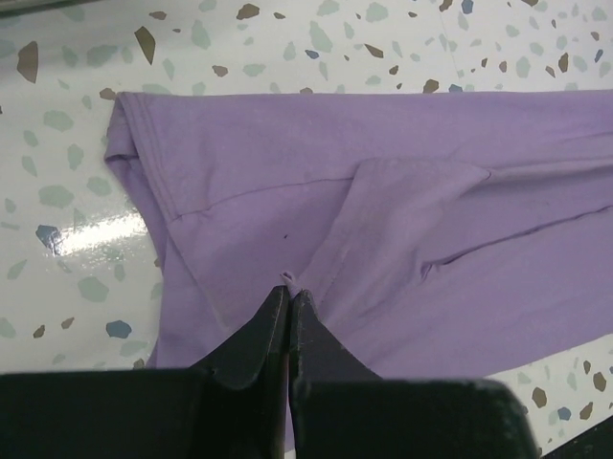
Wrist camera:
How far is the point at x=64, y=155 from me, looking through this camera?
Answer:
24.4 cm
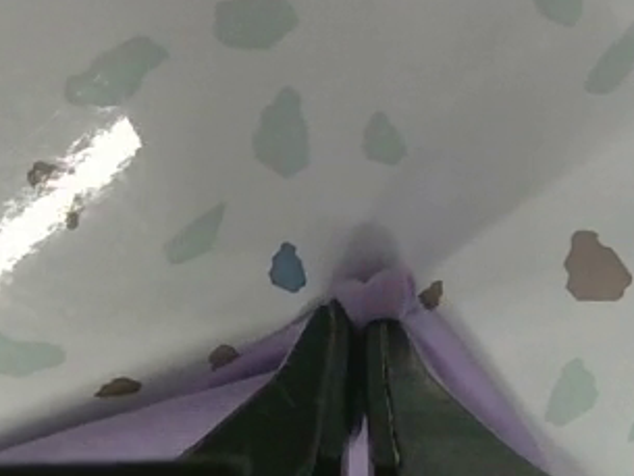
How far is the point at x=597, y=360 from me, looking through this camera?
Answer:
17.2 cm
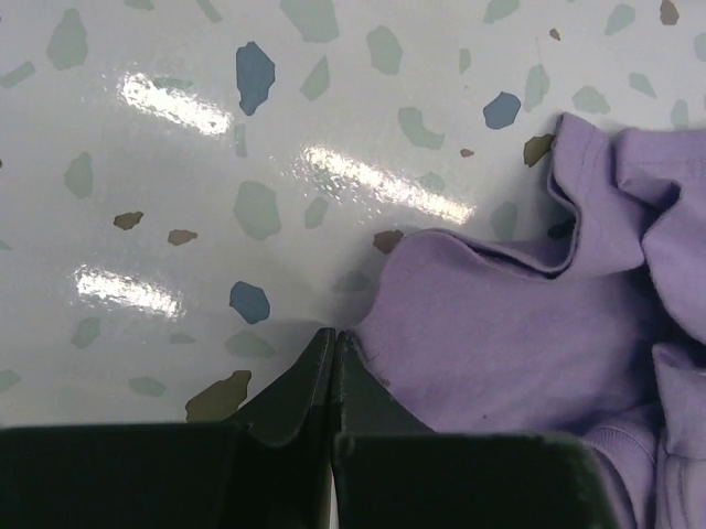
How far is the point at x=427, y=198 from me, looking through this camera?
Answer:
15.6 cm
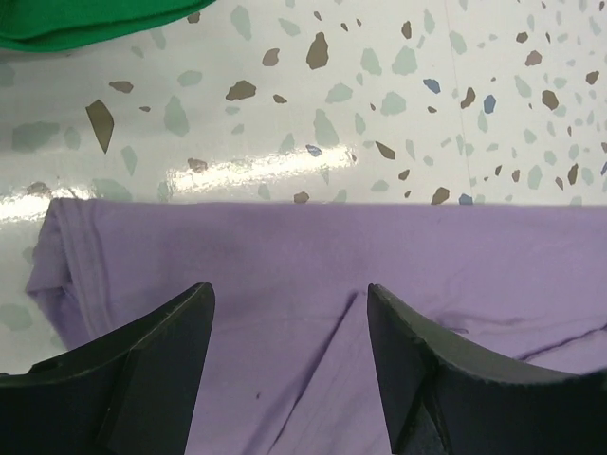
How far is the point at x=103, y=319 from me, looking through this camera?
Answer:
19.5 cm
